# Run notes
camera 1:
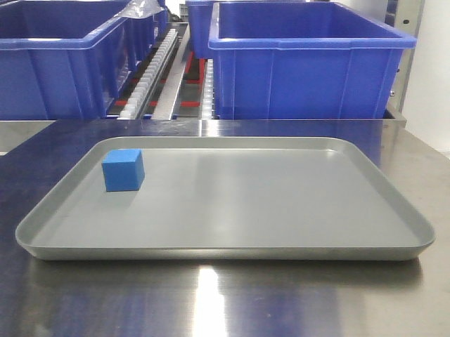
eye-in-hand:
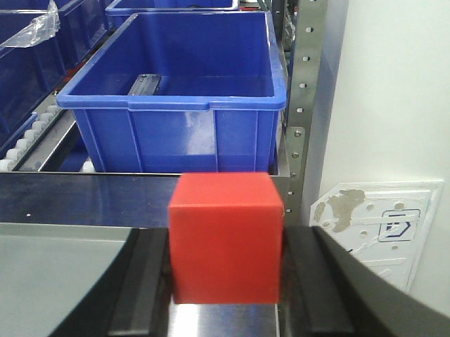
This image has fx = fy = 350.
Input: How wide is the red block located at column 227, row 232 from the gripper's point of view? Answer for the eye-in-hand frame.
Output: 3.5cm
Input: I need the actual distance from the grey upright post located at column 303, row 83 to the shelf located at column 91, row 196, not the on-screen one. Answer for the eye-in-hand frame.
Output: 42.5cm
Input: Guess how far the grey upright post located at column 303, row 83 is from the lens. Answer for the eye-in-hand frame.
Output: 65.8cm
